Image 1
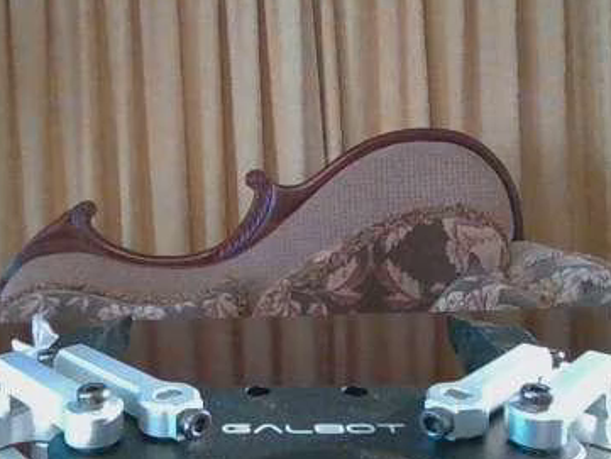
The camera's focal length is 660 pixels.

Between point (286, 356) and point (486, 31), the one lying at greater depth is point (486, 31).
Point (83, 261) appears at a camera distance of 2.0 m.
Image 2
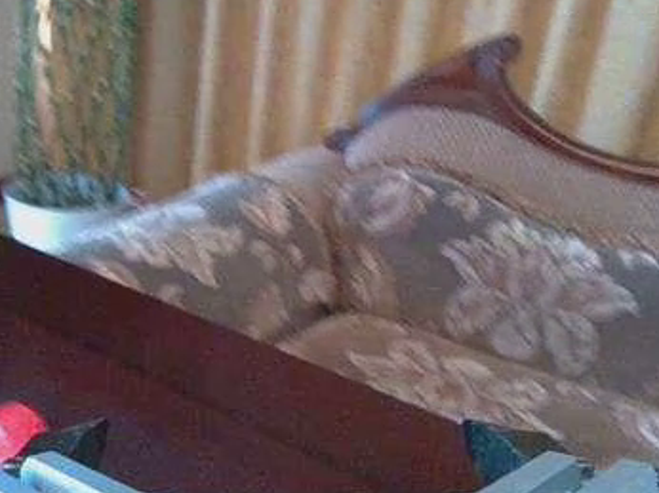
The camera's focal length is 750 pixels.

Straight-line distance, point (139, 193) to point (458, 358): 1.7 m.
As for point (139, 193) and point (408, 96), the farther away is point (139, 193).
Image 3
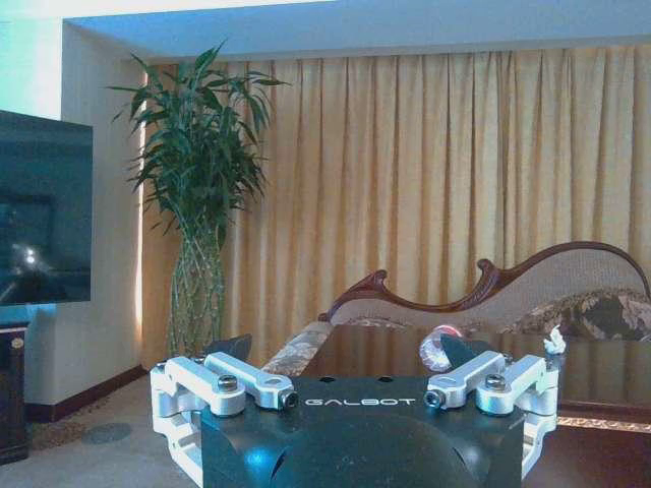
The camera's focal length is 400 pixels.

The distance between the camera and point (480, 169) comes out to 2.6 m.
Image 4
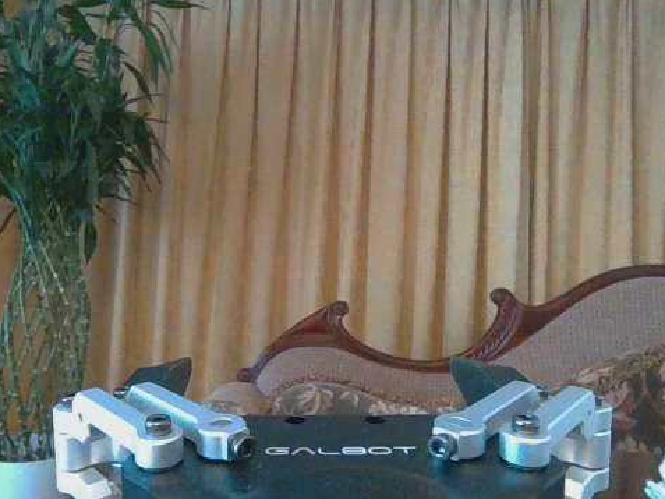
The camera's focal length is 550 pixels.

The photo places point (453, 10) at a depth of 2.5 m.
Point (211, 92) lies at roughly 2.5 m from the camera.
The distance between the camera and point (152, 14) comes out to 2.5 m.
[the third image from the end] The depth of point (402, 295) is 1.3 m.
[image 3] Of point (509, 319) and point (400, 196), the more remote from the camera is point (400, 196).
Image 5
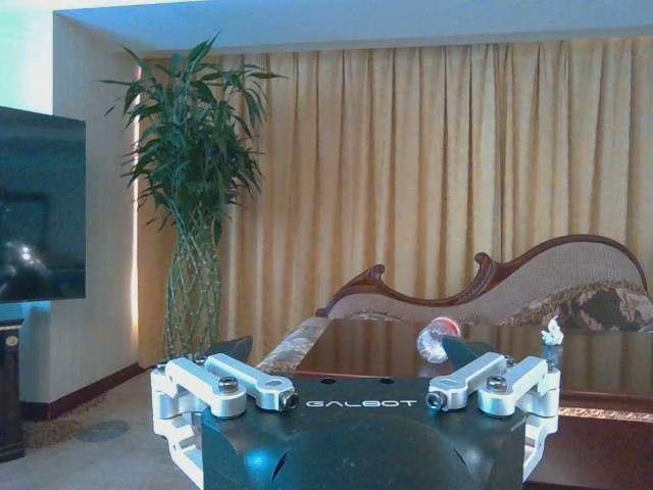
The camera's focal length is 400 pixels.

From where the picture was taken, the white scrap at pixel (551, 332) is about 0.8 m away.
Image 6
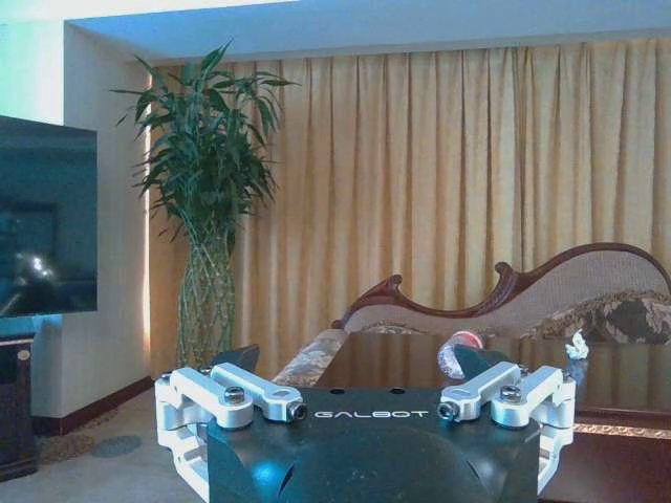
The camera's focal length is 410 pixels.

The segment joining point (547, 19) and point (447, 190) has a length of 1.1 m.
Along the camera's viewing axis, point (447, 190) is 2.7 m out.
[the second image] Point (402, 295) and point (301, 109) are 1.1 m apart.
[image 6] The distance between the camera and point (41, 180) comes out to 2.0 m.
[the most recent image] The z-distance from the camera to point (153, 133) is 2.9 m.
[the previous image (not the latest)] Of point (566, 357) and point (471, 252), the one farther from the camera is point (471, 252).
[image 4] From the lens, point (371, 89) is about 2.5 m away.
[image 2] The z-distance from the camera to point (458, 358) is 1.3 m.
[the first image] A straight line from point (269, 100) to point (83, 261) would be 1.0 m long.
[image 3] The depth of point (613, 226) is 2.5 m.
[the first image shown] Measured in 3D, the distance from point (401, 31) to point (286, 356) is 2.1 m.
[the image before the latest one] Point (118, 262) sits 2.8 m from the camera.
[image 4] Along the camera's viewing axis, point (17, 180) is 1.8 m out.
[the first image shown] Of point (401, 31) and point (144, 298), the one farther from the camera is point (401, 31).
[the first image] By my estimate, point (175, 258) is 2.1 m from the camera.
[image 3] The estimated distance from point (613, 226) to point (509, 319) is 1.2 m.
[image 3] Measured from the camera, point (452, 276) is 2.7 m away.
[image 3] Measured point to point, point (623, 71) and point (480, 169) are 1.1 m apart.
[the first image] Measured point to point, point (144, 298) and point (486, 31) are 1.6 m apart.
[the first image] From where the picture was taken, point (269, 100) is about 2.5 m away.
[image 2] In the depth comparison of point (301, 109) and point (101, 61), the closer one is point (101, 61).
